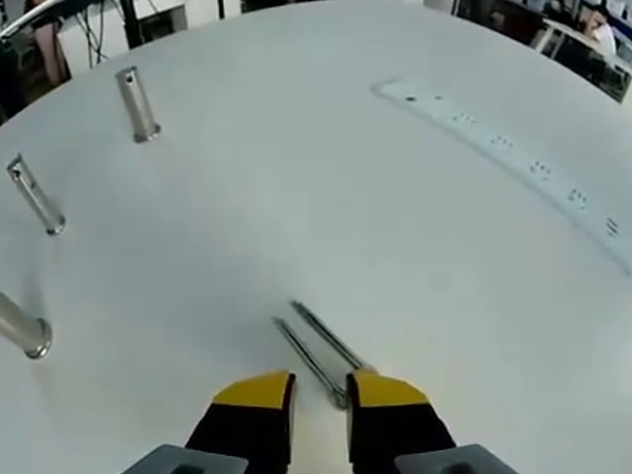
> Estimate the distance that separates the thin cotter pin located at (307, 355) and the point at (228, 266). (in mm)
63 mm
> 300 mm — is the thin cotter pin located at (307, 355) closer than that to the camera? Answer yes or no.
yes
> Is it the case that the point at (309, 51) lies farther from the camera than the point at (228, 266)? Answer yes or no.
yes
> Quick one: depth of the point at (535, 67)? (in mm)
Roughly 426 mm from the viewpoint.
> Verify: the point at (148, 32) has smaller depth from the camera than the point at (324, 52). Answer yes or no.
no
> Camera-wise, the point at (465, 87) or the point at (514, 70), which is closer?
The point at (465, 87).
